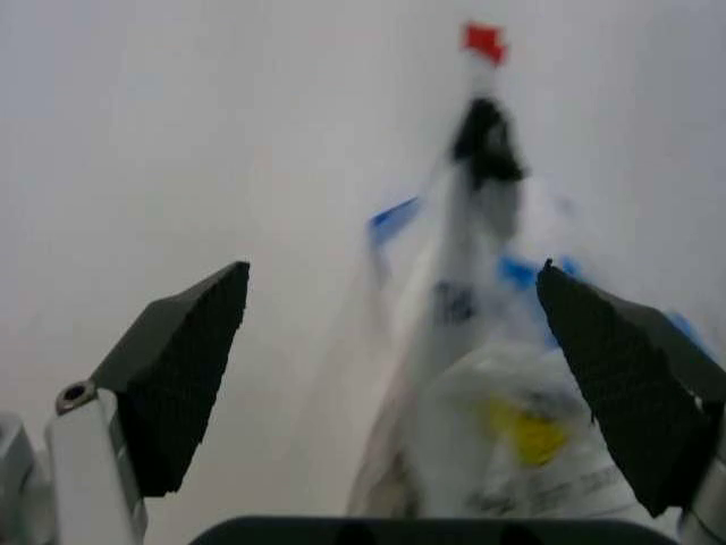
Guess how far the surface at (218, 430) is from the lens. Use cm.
about 39.7 centimeters
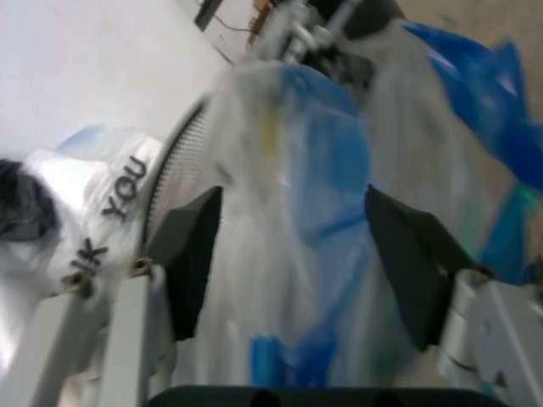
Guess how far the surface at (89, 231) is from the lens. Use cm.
about 36.9 centimeters
